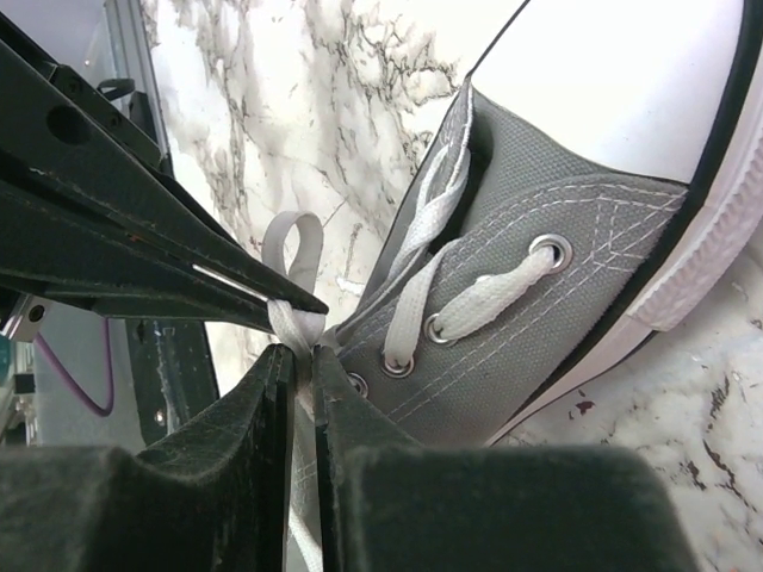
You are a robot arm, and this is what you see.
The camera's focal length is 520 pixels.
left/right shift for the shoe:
right by 0.068 m
